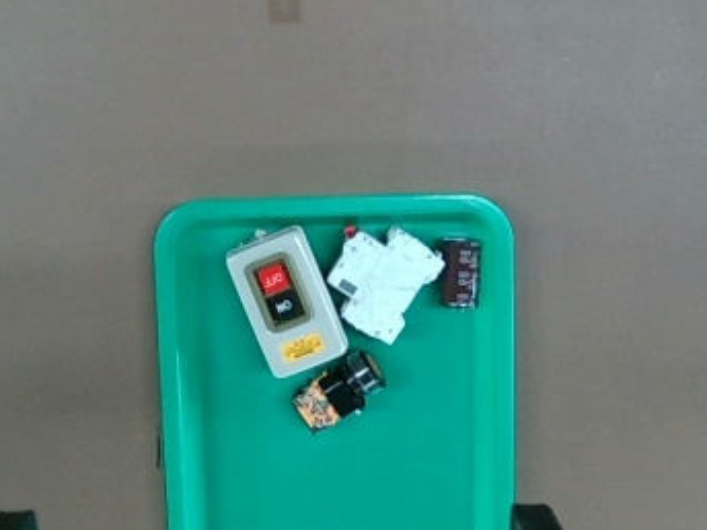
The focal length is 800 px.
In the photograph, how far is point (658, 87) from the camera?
1.969ft

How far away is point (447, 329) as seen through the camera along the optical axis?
62.2 cm

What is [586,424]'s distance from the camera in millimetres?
643

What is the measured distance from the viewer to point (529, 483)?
64.9 centimetres

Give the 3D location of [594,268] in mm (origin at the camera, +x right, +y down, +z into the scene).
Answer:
(186, 2, 622)

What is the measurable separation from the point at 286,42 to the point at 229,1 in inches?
2.04

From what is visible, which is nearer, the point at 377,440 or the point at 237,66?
the point at 237,66

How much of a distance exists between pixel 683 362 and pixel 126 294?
0.438 meters

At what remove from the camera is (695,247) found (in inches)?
24.50

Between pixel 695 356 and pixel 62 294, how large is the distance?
49.6 cm

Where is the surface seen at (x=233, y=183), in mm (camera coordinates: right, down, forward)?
(-91, -62, 599)

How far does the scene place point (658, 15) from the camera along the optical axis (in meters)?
0.591

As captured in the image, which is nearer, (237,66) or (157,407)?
(237,66)

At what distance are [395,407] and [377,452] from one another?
40 millimetres

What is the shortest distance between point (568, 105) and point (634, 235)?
0.113 meters

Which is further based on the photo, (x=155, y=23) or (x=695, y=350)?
(x=695, y=350)

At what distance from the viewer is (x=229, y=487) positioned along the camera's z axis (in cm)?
63.7

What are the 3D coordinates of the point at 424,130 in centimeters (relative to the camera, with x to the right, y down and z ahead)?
(5.3, -10.2, 59.8)

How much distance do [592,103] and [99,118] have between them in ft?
1.218

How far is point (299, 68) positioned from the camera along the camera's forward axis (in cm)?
58.6

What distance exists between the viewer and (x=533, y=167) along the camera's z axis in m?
0.606
